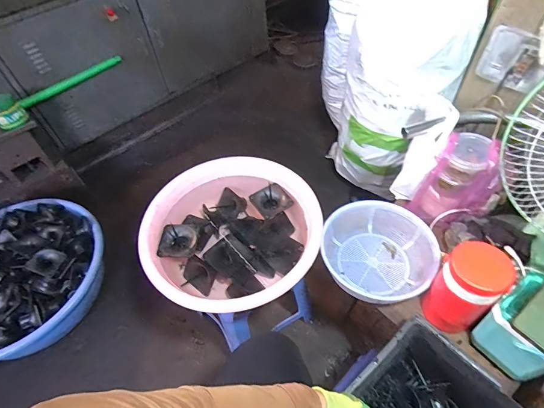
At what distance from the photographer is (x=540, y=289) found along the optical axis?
0.608 metres

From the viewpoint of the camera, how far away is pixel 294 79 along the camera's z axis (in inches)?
77.93

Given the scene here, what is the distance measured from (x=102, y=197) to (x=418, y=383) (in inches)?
68.35

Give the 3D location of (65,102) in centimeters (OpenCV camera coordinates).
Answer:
(-93.8, -46.3, 154.4)

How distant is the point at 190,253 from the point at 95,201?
4.221 feet

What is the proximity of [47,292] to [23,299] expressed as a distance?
0.247 ft

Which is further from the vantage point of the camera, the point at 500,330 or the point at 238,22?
the point at 238,22

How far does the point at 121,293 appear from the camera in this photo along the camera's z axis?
4.102ft

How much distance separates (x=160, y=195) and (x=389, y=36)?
77.8cm

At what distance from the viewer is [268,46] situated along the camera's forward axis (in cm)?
206.0

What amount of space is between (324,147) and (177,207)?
1422 millimetres

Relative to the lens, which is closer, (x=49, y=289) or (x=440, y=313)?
(x=440, y=313)

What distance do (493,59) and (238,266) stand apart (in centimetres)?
88.2

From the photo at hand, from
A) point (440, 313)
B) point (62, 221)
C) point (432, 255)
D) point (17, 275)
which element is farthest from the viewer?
point (62, 221)

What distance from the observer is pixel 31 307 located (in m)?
1.114

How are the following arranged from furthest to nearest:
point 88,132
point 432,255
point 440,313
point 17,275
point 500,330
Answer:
point 88,132 > point 17,275 > point 432,255 > point 440,313 > point 500,330

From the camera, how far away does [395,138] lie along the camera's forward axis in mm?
1185

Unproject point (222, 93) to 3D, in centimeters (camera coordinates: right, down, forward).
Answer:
(-29.0, -65.4, 202.2)

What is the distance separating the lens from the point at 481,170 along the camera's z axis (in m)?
0.775

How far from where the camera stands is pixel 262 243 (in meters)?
0.873

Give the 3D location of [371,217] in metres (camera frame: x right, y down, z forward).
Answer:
(0.266, 0.036, 0.917)

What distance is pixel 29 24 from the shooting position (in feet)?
4.415

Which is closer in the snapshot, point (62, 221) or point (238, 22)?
point (62, 221)
